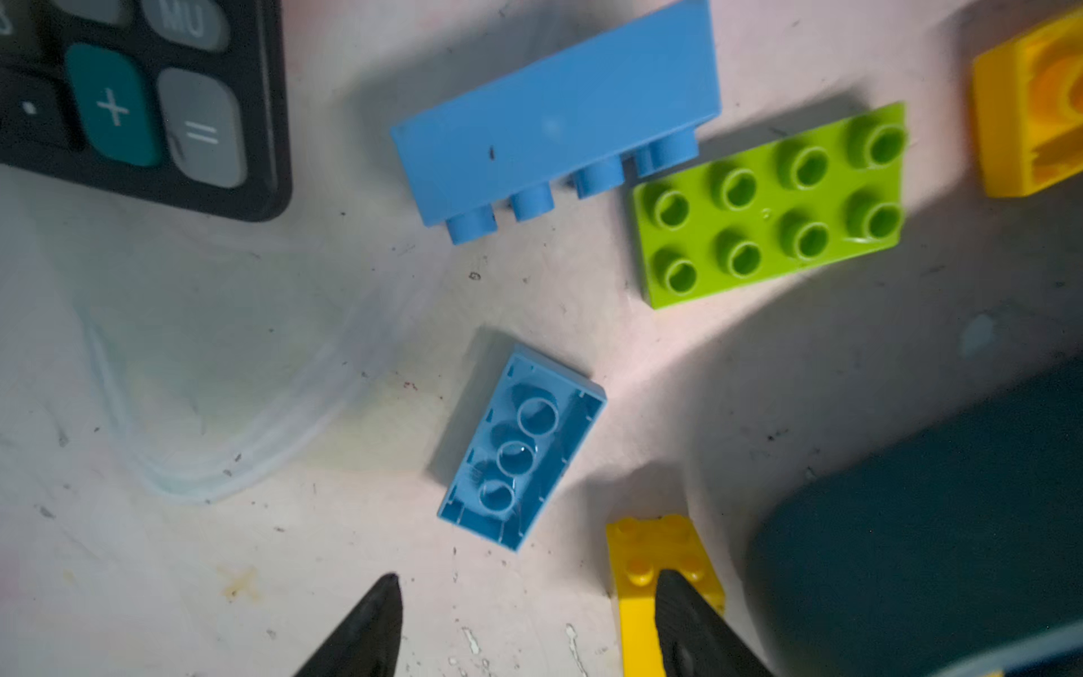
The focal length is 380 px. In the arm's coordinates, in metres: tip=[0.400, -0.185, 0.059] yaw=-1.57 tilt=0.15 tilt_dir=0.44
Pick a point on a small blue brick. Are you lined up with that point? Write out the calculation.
Small blue brick: at (520, 449)
Where the gripper would land: (531, 486)
Offset right in the image ≈ -0.004 m
Offset up in the image ≈ 0.013 m
Image right, in the arm's axes = (cos(yaw), sin(yaw)) = (cos(-1.57), sin(-1.57)) = (0.001, -1.000)
Image up, in the arm's axes = (-sin(yaw), cos(yaw)) = (1.000, 0.001)
Move = offset right * image right + offset up * image up = -0.004 * (0.001, -1.000) + 0.013 * (1.000, 0.001) = (0.013, 0.004) m
New position = tip + move = (0.400, -0.185) + (0.013, 0.004) = (0.413, -0.181) m
Length of the move = sqrt(0.013^2 + 0.004^2) = 0.014 m
Lined up (within 0.02 m)? 0.014 < 0.02, so yes
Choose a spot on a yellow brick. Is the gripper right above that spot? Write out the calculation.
Yellow brick: at (643, 557)
Where the gripper would land: (531, 486)
Offset right in the image ≈ 0.038 m
Offset up in the image ≈ -0.018 m
Image right, in the arm's axes = (cos(yaw), sin(yaw)) = (cos(-1.57), sin(-1.57)) = (0.001, -1.000)
Image up, in the arm's axes = (-sin(yaw), cos(yaw)) = (1.000, 0.001)
Move = offset right * image right + offset up * image up = 0.038 * (0.001, -1.000) + (-0.018) * (1.000, 0.001) = (-0.018, -0.038) m
New position = tip + move = (0.400, -0.185) + (-0.018, -0.038) = (0.382, -0.223) m
Length of the move = sqrt((-0.018)^2 + (-0.038)^2) = 0.042 m
Lined up (within 0.02 m)? 0.042 >= 0.02, so no
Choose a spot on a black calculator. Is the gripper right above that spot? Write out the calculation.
Black calculator: at (145, 104)
Where the gripper would land: (531, 486)
Offset right in the image ≈ -0.088 m
Offset up in the image ≈ 0.105 m
Image right, in the arm's axes = (cos(yaw), sin(yaw)) = (cos(-1.57), sin(-1.57)) = (0.001, -1.000)
Image up, in the arm's axes = (-sin(yaw), cos(yaw)) = (1.000, 0.001)
Move = offset right * image right + offset up * image up = -0.088 * (0.001, -1.000) + 0.105 * (1.000, 0.001) = (0.105, 0.088) m
New position = tip + move = (0.400, -0.185) + (0.105, 0.088) = (0.505, -0.097) m
Length of the move = sqrt(0.105^2 + 0.088^2) = 0.137 m
Lined up (within 0.02 m)? 0.137 >= 0.02, so no
